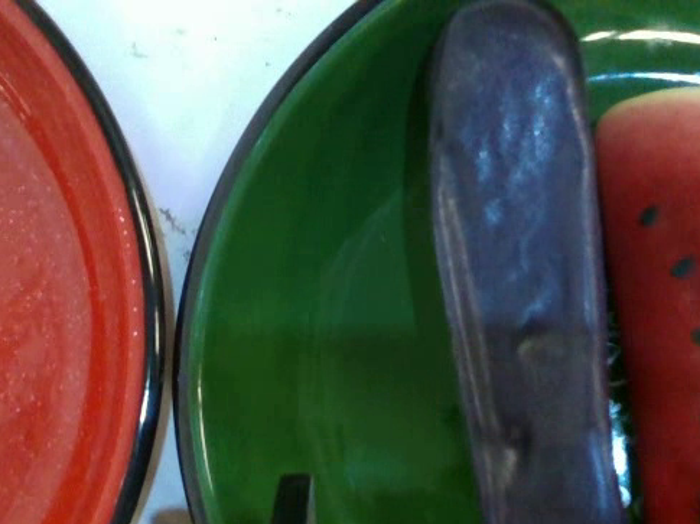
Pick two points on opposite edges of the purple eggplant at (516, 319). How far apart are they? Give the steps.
Actual size ≈ 3.4 cm
Endpoints: (449, 326), (605, 310)
Size in pixels = sqrt((605 - 449)^2 + (326 - 310)^2) = 157 px
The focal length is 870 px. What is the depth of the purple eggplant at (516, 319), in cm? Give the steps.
Depth = focal length * actual size / size in pixels = 870 * 3.4 / 157 = 18.8 cm
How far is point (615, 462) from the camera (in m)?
0.205
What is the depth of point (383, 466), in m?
0.229
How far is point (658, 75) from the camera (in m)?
0.230
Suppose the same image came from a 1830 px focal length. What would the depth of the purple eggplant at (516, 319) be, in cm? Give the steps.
Depth = focal length * actual size / size in pixels = 1830 * 3.4 / 157 = 39.6 cm
